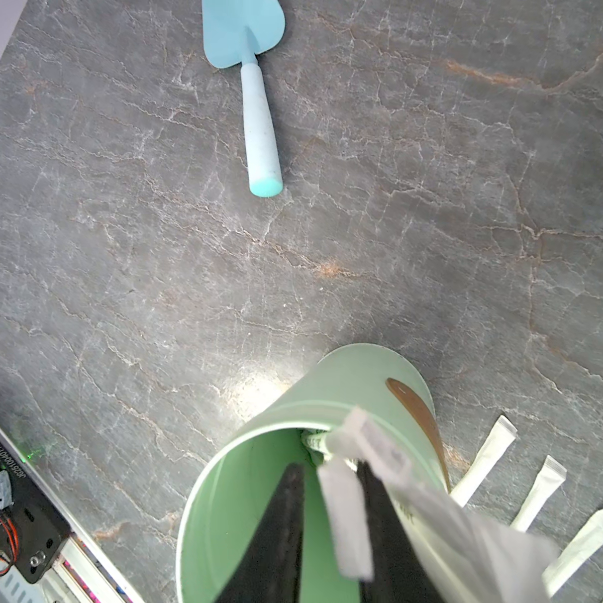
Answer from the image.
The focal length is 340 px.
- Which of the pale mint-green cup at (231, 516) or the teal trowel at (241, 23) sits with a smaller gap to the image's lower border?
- the pale mint-green cup
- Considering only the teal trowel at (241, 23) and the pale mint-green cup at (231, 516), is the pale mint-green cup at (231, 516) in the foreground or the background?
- the foreground
